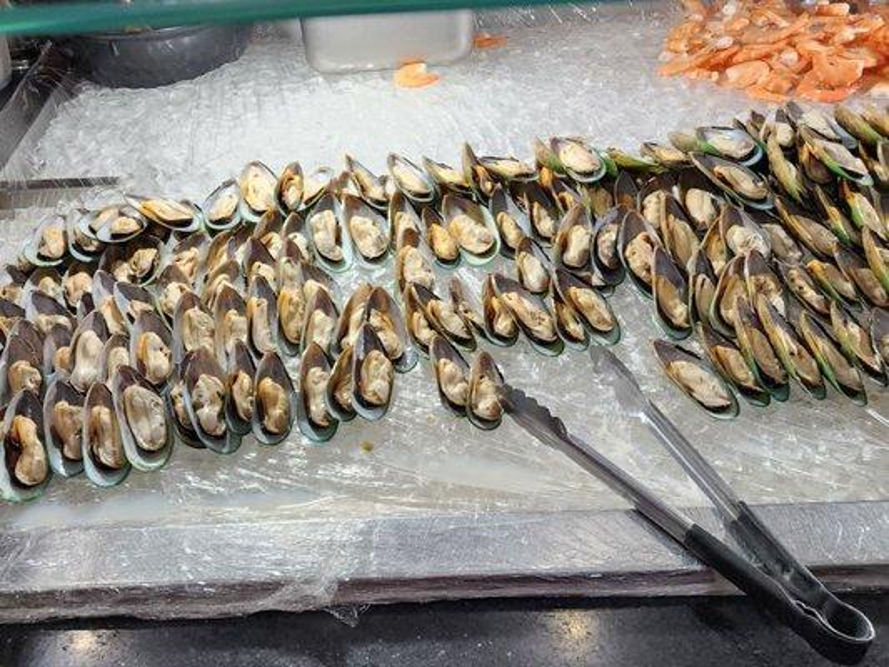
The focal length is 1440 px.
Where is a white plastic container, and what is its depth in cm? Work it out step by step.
Pixel: (387, 39)
Opposite edges: (306, 45), (472, 32)
Size in pixels = √((472 - 306)² + (45 - 32)²) = 167 px
Real size ≈ 19.6 cm
Distance = focal length · real size / size in pixels = 1440 · 19.6 / 167 = 169.0 cm
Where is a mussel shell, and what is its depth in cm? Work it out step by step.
Pixel: (125, 429)
Opposite edges: (120, 367), (154, 469)
Size in pixels = √((154 - 120)² + (469 - 367)²) = 108 px
Real size ≈ 8.4 cm
Distance = focal length · real size / size in pixels = 1440 · 8.4 / 108 = 112.0 cm
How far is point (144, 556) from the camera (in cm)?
107.3
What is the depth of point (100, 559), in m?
1.072
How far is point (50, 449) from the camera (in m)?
1.133
